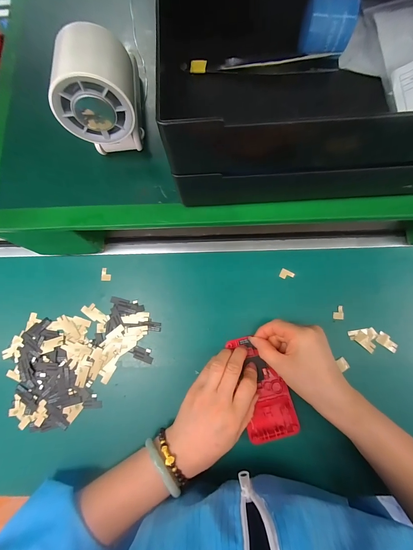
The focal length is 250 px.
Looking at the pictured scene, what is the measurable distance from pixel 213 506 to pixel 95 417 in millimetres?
183

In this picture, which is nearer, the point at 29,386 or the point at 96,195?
the point at 96,195

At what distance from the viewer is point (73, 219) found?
0.259 meters

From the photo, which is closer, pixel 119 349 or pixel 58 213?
pixel 58 213

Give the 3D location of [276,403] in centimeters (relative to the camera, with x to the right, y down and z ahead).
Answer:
(8.7, 15.9, 31.1)

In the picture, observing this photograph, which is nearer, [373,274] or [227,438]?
[227,438]

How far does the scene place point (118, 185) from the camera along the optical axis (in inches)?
10.80

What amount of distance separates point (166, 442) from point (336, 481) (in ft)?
0.688

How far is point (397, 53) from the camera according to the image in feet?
0.657

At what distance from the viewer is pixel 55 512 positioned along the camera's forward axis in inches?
10.32

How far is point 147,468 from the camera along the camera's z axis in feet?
0.918

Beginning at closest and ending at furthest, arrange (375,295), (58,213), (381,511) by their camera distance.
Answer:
(58,213), (381,511), (375,295)

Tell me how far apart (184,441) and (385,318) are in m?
0.425

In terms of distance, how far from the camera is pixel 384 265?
0.473 m

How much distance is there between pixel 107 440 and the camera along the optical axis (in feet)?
1.046

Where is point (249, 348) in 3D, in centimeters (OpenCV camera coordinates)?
(5.5, 9.5, 32.7)

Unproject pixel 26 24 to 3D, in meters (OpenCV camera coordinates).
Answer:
(-0.218, -0.303, 0.306)

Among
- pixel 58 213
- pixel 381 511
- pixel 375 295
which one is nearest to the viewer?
pixel 58 213

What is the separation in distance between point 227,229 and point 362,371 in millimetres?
410

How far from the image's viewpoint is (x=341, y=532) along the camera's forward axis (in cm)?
19.9

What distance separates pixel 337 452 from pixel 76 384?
1.106ft

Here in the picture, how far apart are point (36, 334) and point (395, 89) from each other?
458mm

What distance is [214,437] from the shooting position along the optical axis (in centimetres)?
26.5
